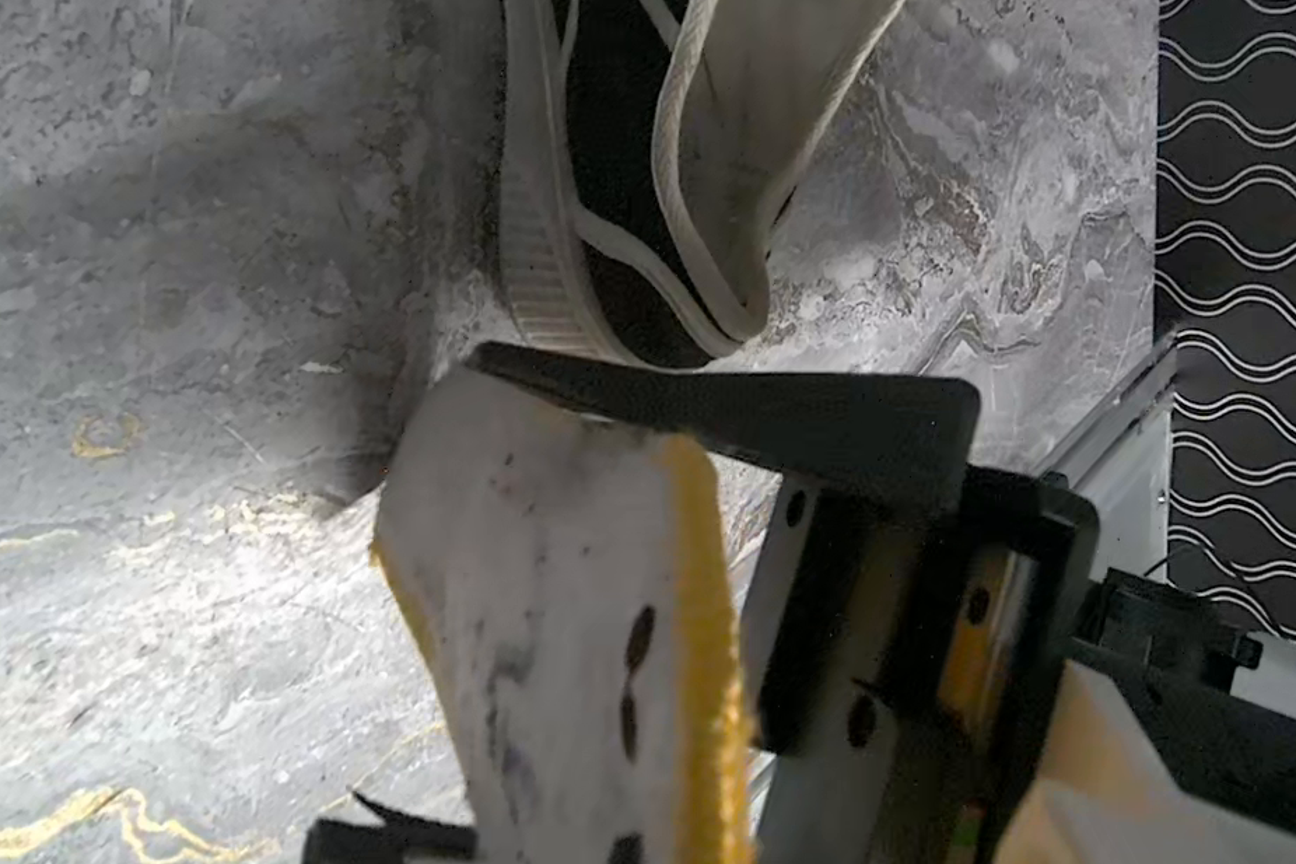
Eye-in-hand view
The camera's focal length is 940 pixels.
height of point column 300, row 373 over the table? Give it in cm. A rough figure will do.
0
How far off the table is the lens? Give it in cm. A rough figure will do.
25
